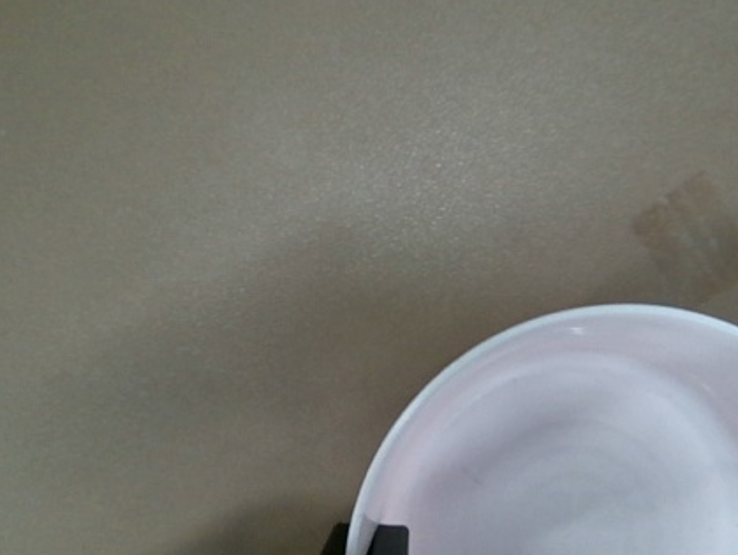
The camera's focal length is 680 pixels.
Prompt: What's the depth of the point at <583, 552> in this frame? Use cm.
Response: 16.8 cm

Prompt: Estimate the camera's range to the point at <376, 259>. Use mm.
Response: 167 mm

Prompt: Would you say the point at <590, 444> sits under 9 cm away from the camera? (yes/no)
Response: no

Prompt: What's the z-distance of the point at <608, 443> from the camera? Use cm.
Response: 16.7 cm

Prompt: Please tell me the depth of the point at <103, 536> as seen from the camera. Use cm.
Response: 17.3 cm

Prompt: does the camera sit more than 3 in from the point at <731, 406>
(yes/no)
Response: yes

